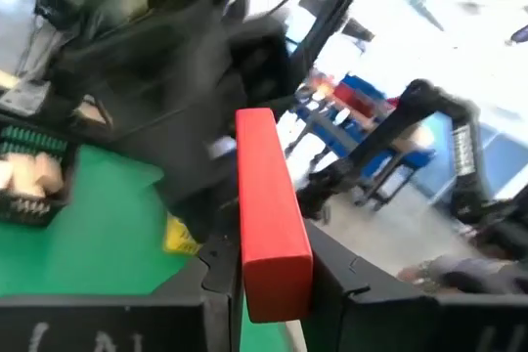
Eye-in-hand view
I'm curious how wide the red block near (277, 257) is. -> 1.6 centimetres.
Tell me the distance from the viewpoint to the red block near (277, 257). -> 7.3 centimetres.
